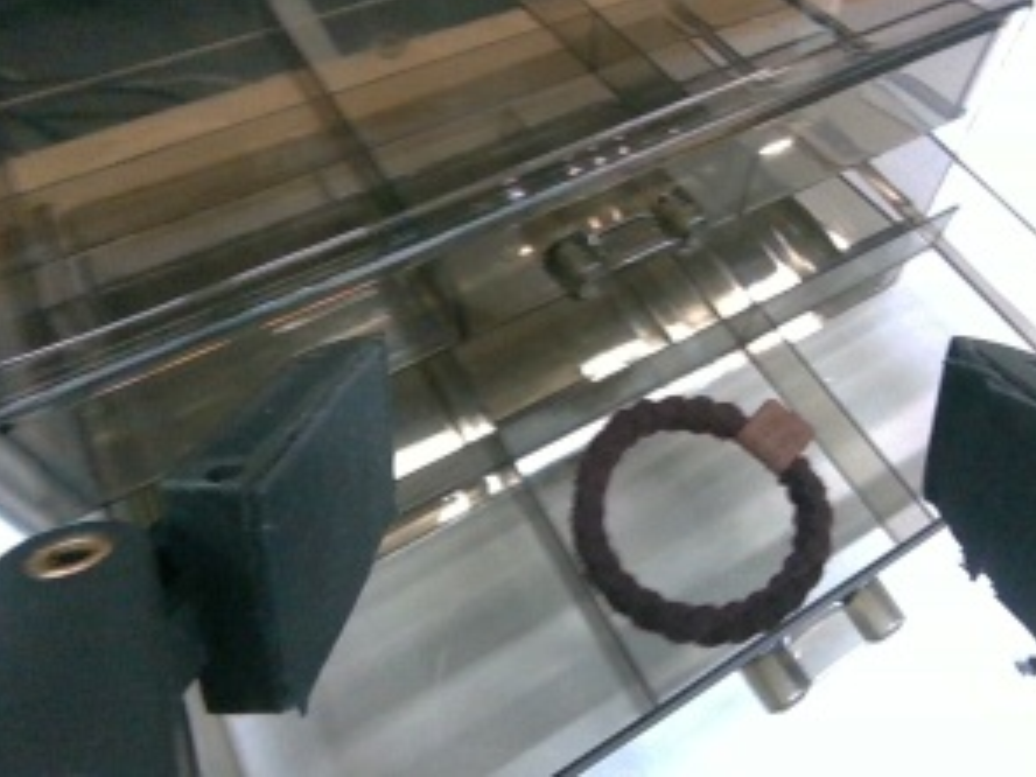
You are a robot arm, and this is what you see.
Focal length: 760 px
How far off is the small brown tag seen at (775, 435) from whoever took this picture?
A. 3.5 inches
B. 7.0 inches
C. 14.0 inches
B
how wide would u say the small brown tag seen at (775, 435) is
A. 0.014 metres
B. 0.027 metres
A
